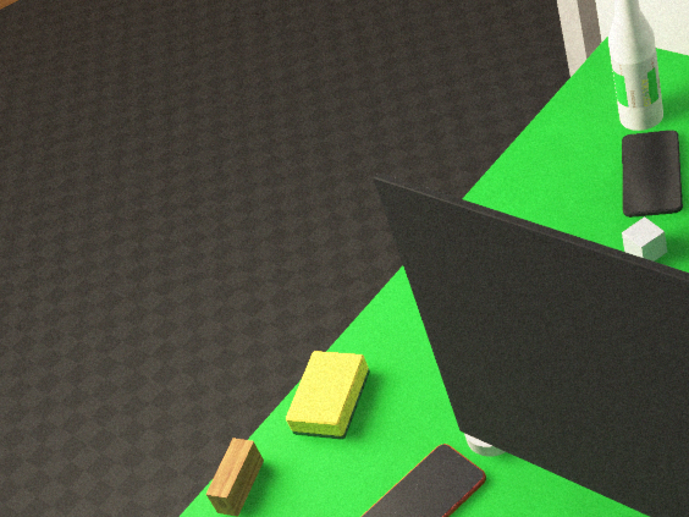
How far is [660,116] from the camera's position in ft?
5.617

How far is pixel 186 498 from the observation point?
254.4 cm

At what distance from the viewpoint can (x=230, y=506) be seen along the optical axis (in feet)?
4.699

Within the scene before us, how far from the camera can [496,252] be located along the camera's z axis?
1.003m

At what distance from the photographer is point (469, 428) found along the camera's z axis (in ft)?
4.147

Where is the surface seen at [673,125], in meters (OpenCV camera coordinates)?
(0.451, -0.183, 1.705)

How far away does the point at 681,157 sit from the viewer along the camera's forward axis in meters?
1.658

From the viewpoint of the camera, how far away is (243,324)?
284.6cm

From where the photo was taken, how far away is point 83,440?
2731 mm

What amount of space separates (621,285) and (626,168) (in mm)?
765

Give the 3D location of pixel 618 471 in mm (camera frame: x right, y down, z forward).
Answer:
(249, 193, 1130)

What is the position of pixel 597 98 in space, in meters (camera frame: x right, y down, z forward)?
(0.363, -0.229, 1.787)

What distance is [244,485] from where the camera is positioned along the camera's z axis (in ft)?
4.772
